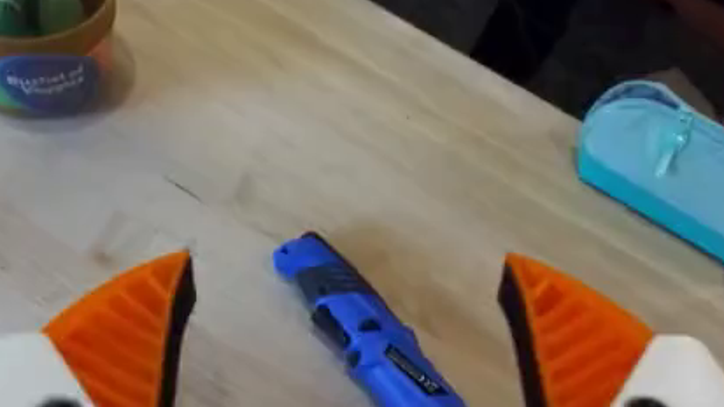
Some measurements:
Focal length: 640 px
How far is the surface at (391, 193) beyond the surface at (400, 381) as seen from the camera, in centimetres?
13.5 cm
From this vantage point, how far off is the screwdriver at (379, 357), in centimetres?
42.5 cm
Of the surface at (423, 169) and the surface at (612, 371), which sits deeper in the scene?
The surface at (423, 169)
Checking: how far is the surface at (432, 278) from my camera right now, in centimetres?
52.0 cm
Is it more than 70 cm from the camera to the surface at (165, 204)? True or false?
False
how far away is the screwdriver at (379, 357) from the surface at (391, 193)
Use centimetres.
17.0 cm
